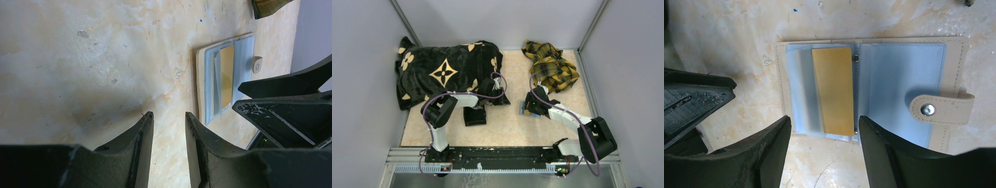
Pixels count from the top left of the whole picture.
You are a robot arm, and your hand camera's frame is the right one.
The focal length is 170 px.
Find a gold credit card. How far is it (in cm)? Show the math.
Position in the image: (833, 90)
Opposite edges: (831, 48), (835, 134)
Apparent size = sqrt((835 - 831)^2 + (134 - 48)^2) = 86 px
Physical size ≈ 8.5 cm
Depth = focal length * physical size / apparent size = 170 * 8.5 / 86 = 16.8 cm
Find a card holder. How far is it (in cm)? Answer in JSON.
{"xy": [899, 78], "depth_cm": 14.2}
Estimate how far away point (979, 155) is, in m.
0.04
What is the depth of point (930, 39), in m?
0.13
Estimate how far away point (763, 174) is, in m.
0.08
